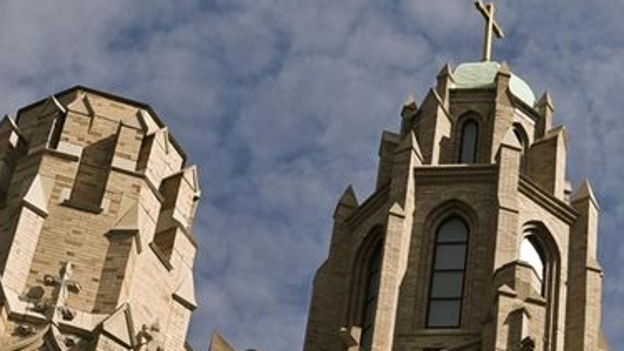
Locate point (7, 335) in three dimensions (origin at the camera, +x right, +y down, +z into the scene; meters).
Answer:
(-3.06, 1.60, 18.73)

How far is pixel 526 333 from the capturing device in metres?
37.0

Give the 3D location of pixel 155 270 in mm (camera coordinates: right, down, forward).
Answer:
(-1719, 1043, 20509)

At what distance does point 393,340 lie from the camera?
131ft

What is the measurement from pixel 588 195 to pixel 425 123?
4.31 metres

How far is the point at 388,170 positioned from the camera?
45.2 meters

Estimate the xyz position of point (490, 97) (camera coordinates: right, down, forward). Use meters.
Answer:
(4.43, -1.94, 46.39)

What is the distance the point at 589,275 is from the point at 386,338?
6021 millimetres

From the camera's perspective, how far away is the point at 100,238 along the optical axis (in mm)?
20076

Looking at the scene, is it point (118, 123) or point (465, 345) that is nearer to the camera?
point (118, 123)

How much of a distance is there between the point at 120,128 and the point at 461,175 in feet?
74.1

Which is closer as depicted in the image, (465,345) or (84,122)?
(84,122)

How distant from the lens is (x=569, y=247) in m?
43.6

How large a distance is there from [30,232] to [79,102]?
231cm

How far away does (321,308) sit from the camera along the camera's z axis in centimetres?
4268

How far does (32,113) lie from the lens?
21665mm

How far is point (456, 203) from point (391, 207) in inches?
62.9

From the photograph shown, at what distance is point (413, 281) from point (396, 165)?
360 centimetres

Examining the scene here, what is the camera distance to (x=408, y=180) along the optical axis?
43016 mm

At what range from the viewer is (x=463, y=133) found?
46.1m
